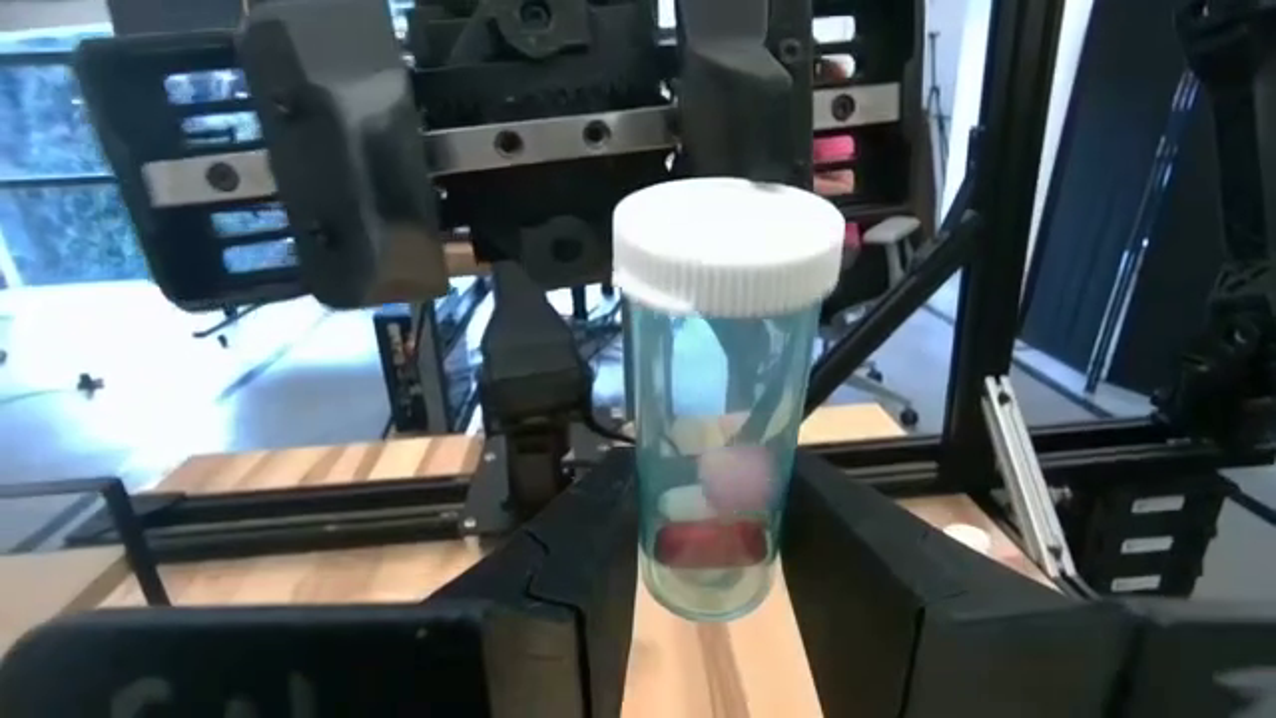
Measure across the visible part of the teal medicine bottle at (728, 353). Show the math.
True span ≈ 6.6 cm
Edges: (728, 178), (728, 621)
Span in pixels = 621 - 178 = 443 px
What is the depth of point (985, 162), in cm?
45.8
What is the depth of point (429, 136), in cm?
14.3
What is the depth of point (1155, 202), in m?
2.365
